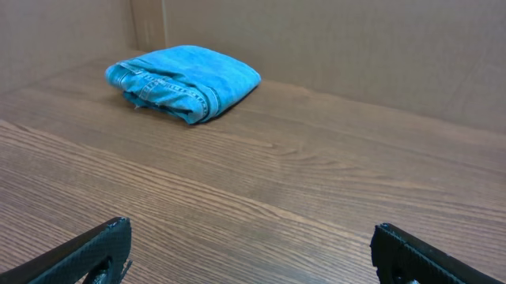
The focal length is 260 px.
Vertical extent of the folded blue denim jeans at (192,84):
7 centimetres
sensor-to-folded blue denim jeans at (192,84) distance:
42 centimetres
